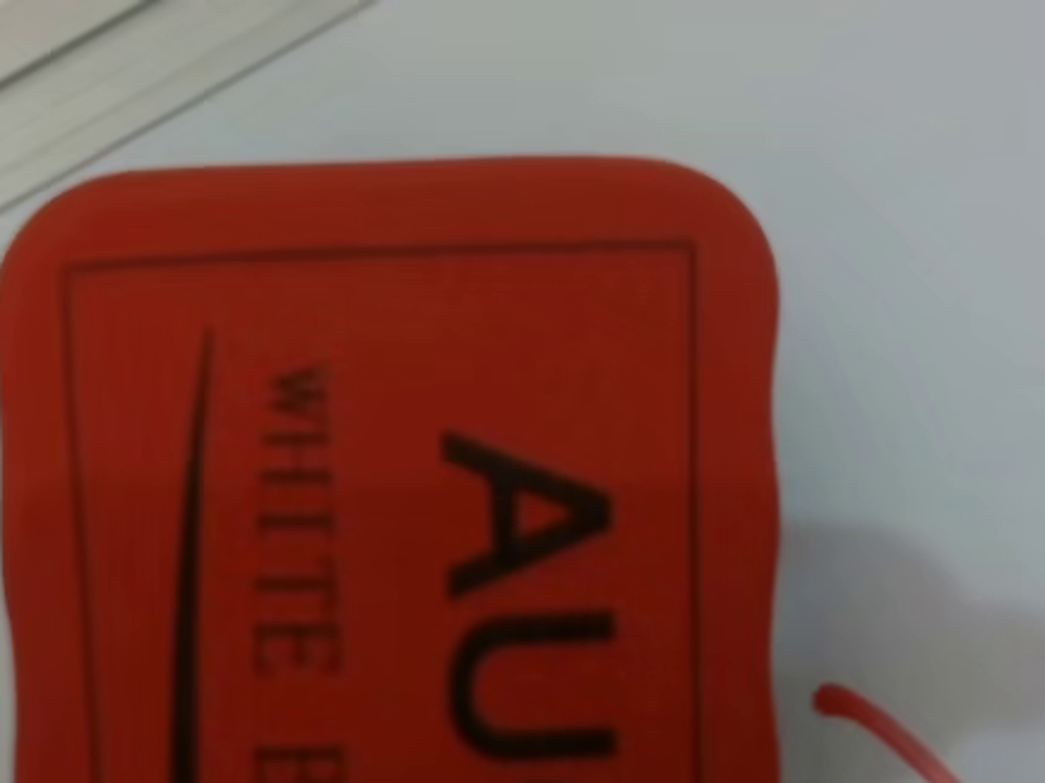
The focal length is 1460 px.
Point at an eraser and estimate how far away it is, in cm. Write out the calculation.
Position in the image: (383, 628)
Edge pixels: (13, 655), (769, 655)
Size in the image = 769 - 13 = 756 px
Real size ~ 5.1 cm
Distance = focal length * real size / size in the image = 1460 * 5.1 / 756 = 9.8 cm
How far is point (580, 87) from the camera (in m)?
0.148
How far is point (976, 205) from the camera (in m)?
0.149
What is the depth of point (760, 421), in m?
0.099
